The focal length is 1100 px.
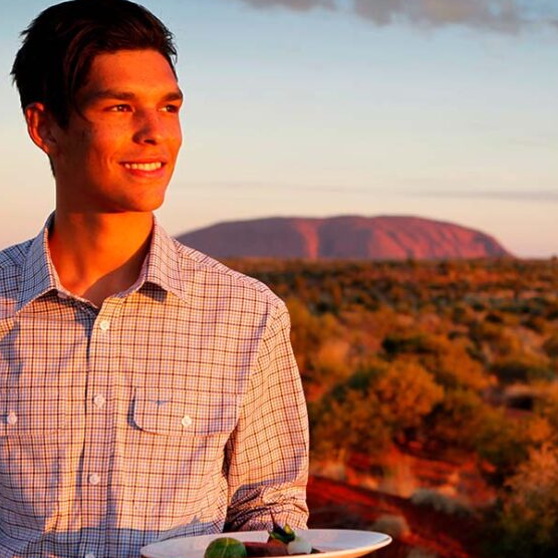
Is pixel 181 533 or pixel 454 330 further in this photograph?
pixel 454 330

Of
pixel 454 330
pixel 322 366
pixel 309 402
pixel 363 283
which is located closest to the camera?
pixel 309 402

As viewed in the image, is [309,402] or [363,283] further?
[363,283]

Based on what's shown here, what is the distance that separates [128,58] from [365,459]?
12232 mm

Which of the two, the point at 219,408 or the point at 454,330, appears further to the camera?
the point at 454,330

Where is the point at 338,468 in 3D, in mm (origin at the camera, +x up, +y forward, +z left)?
(-2246, 12930, -708)

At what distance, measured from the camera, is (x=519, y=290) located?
162 ft

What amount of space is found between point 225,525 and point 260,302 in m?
0.54

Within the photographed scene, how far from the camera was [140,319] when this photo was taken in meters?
2.38

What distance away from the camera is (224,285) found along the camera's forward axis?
246 centimetres

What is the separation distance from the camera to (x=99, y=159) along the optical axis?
2.29 m

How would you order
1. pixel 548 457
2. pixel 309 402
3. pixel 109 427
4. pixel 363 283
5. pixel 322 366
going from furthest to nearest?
1. pixel 363 283
2. pixel 322 366
3. pixel 309 402
4. pixel 548 457
5. pixel 109 427

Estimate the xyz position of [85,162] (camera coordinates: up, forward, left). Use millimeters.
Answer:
(244, 2305, 403)

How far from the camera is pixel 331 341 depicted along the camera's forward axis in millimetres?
22170

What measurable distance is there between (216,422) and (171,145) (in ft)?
1.96

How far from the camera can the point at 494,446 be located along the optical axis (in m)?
12.2

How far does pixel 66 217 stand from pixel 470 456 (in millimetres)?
12859

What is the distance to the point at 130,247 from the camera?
2442 millimetres

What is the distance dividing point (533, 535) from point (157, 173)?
8.10 m

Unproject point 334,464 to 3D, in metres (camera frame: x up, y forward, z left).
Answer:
(-2.27, 13.33, -0.68)

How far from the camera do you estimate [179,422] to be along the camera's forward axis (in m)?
2.31

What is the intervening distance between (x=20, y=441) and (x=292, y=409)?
2.00 ft

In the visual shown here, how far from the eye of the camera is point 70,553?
2.26m
